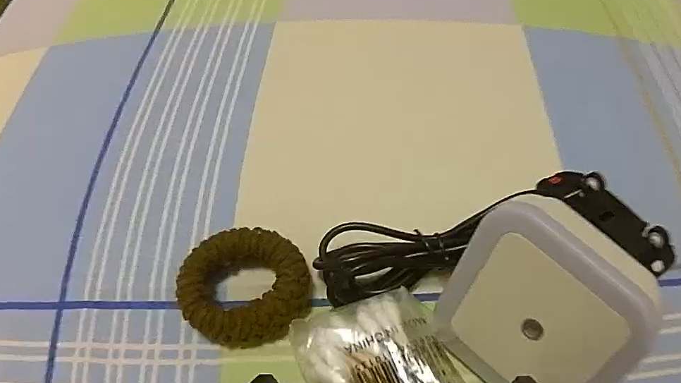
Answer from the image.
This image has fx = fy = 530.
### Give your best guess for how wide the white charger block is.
64 millimeters.

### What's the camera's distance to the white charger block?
155 millimeters.

